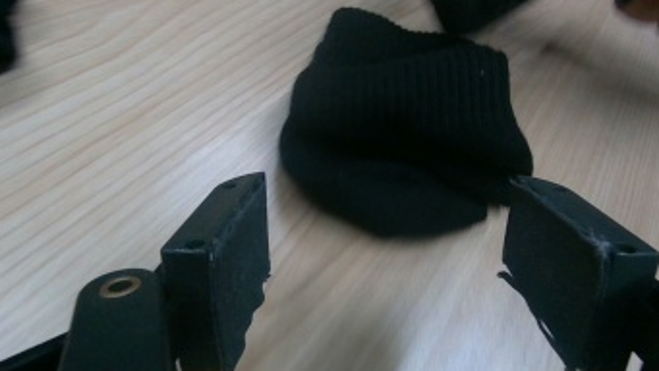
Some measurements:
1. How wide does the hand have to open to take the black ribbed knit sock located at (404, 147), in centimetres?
Around 8.9 cm
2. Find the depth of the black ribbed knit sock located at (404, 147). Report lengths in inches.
Around 5.9 in
